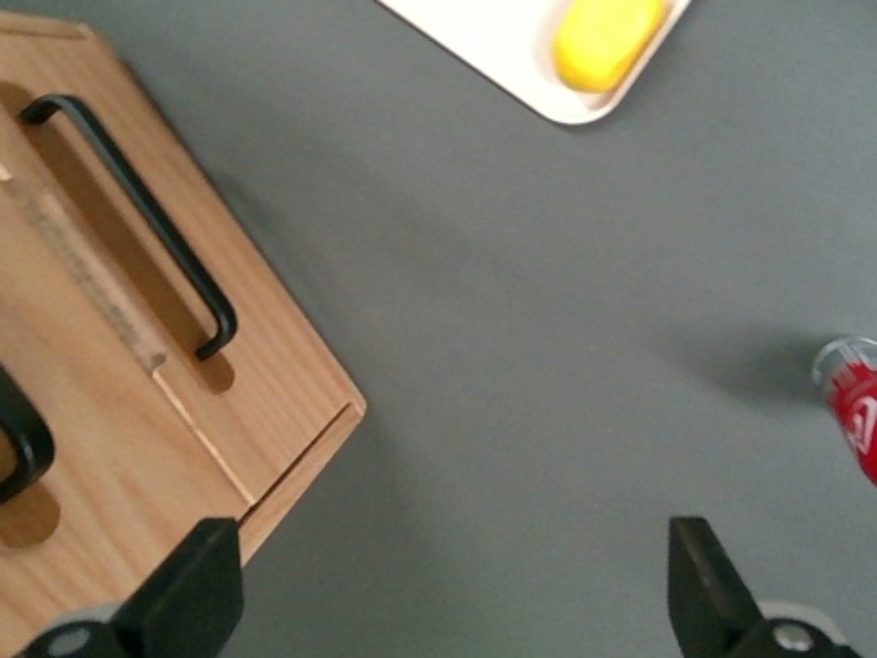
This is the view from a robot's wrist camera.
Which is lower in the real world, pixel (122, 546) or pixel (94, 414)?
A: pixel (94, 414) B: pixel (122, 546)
A
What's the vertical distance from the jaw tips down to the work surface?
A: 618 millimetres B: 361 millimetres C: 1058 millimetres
B
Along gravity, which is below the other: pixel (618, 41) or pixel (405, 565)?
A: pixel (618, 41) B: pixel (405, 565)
B
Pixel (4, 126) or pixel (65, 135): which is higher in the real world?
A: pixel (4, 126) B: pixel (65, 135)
A
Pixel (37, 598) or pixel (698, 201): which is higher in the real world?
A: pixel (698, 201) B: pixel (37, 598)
B
